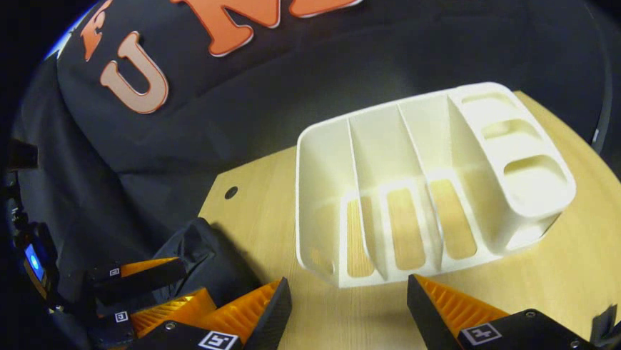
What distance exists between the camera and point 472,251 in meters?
0.251

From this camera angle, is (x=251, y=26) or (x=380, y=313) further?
(x=251, y=26)

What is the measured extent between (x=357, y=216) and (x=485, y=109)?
0.289 m

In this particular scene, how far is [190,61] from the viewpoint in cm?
44.4

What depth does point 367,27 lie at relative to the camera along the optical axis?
36.2 centimetres

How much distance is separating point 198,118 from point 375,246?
594 millimetres

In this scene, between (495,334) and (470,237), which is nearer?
(495,334)

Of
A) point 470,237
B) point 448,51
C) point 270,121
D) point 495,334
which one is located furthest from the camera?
point 270,121

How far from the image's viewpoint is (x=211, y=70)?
0.470 m

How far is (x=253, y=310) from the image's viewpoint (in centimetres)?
10.4

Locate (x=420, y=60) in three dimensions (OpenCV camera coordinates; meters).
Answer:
(0.230, -0.293, 0.403)

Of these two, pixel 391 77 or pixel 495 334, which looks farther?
pixel 391 77

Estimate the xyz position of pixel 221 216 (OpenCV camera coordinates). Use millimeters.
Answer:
(-256, 129, 609)

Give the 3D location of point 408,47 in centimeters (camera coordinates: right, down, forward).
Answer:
(19.4, -31.3, 38.4)

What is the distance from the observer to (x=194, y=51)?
1.389 ft

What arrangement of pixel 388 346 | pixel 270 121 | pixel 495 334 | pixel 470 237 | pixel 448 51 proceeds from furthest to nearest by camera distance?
pixel 270 121 → pixel 448 51 → pixel 470 237 → pixel 388 346 → pixel 495 334

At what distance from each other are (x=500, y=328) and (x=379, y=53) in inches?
20.49

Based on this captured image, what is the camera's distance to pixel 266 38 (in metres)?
0.405

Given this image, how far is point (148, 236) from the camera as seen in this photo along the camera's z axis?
72.7 centimetres

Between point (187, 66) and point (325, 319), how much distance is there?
67.3cm

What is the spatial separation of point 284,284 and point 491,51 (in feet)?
2.058

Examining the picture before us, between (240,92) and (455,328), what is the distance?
1.984 ft

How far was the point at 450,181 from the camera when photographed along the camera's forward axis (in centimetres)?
35.3
